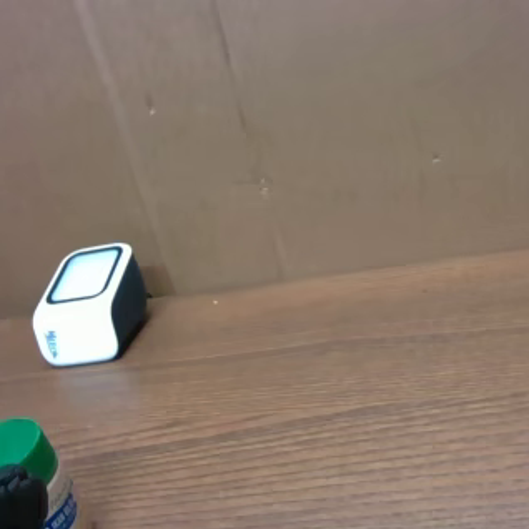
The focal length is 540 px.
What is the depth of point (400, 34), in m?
0.524
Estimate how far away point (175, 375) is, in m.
0.509
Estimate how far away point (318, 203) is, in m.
0.613
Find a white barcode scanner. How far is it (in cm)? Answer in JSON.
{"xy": [90, 313], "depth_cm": 54.3}
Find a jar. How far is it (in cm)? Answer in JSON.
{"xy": [10, 441], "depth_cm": 31.1}
